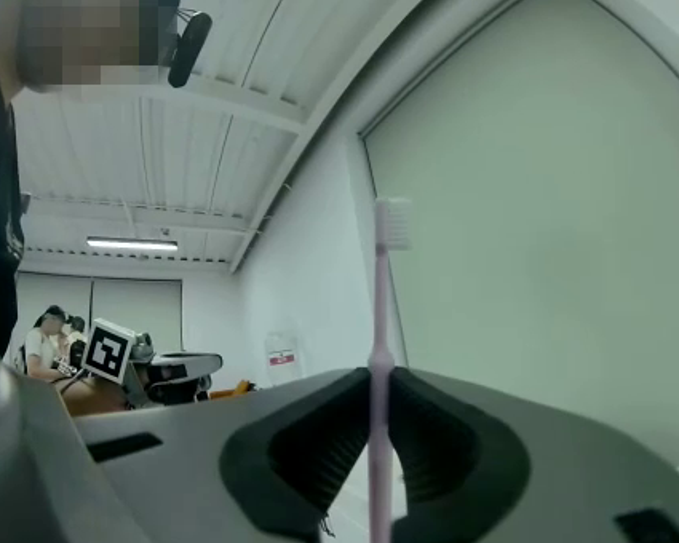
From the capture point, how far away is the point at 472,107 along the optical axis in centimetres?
87.5

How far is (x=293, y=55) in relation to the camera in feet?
4.07

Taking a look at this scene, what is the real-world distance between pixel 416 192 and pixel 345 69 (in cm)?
92.1

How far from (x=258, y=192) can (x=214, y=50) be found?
1.67m

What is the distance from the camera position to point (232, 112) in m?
1.42

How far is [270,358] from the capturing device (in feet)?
6.27

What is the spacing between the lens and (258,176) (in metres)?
2.45

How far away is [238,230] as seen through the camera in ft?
10.46

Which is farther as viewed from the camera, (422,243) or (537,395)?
(422,243)

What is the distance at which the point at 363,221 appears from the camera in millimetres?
1376

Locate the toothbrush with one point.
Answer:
[381, 368]

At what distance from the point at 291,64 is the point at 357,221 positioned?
118.7cm

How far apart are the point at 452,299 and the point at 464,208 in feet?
1.34

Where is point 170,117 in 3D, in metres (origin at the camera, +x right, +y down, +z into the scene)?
(-1.403, -1.179, 1.551)

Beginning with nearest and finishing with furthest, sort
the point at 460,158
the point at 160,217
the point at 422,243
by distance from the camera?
1. the point at 460,158
2. the point at 422,243
3. the point at 160,217

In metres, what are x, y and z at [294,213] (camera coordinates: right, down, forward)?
(-0.420, -0.533, 2.197)

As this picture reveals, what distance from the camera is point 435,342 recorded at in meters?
1.06
